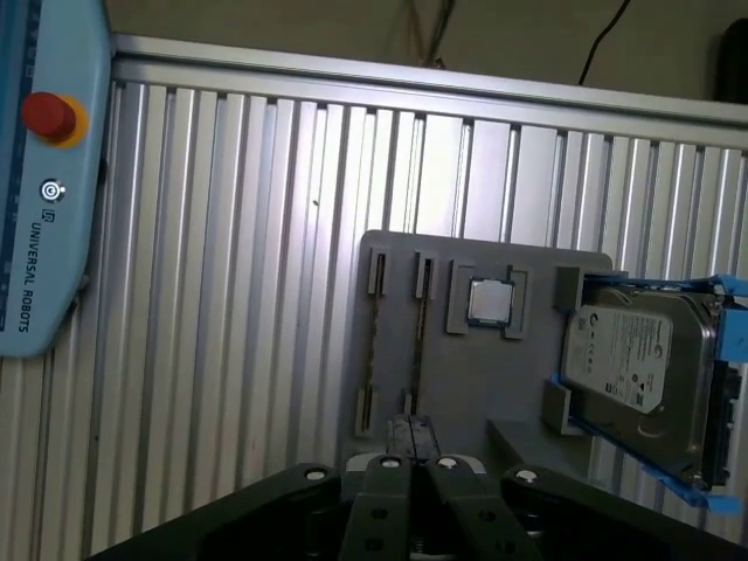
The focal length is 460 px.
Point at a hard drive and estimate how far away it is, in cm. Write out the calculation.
Location: (656, 392)
Endpoints: (640, 458), (662, 289)
Size in the image = √((662 - 640)² + (458 - 289)²) = 170 px
Physical size ≈ 10.1 cm
Distance from the camera = focal length · physical size / size in the image = 460 · 10.1 / 170 = 27.3 cm
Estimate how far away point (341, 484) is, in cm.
10.6
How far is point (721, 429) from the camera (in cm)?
22.8
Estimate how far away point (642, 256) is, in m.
0.384
